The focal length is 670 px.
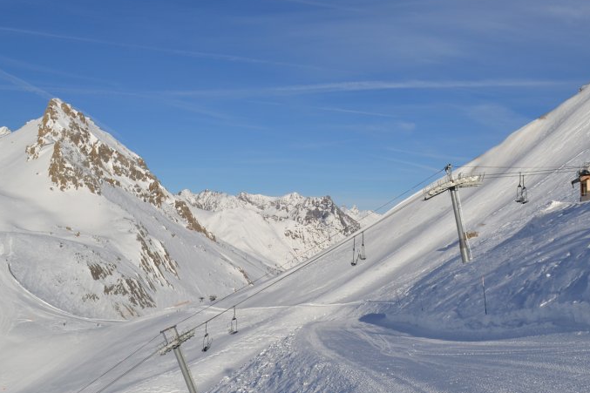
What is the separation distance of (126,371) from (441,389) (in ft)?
103

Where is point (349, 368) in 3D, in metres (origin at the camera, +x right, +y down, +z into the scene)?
(1.64, 5.09, 20.24)

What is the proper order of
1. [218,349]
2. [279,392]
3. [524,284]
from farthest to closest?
[218,349] → [524,284] → [279,392]

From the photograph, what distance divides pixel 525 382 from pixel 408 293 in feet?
77.1

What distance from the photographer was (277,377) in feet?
71.8

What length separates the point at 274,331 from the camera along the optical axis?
35950mm

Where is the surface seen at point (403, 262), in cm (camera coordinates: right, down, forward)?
(914, 553, 5638)

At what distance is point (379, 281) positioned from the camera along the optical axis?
2023 inches

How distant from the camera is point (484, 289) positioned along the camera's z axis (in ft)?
90.0

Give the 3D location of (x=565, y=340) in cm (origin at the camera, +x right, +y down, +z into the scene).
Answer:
(705, 375, 1755)

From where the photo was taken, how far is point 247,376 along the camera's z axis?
24248 millimetres

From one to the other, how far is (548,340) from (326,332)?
14.5 metres

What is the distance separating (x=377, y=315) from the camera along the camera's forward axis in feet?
116

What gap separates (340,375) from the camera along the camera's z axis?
19378 millimetres

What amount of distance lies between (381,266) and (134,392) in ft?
93.2

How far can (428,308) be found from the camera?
98.3 ft

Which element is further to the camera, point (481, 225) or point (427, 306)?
point (481, 225)

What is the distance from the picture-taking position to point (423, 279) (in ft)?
132

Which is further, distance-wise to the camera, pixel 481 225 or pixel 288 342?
pixel 481 225

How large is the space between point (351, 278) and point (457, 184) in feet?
54.2

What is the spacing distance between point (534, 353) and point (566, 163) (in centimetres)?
6203

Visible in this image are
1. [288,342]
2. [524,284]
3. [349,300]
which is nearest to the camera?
[524,284]
